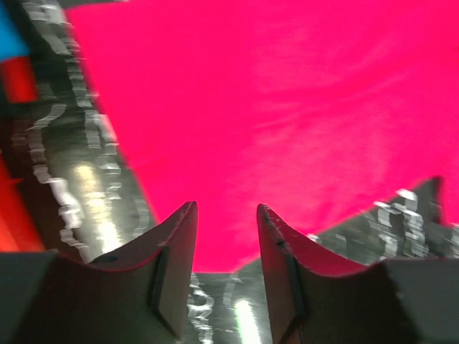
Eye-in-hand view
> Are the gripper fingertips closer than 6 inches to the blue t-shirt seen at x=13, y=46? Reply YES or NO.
NO
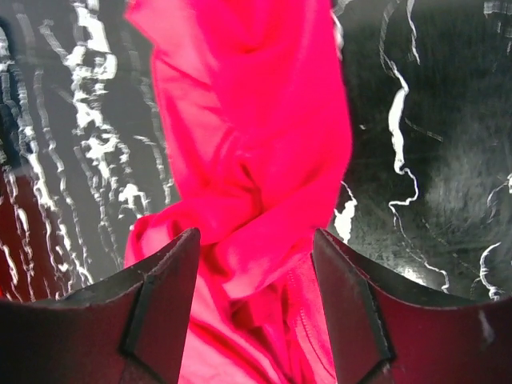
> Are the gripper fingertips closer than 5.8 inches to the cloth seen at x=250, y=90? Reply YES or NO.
YES
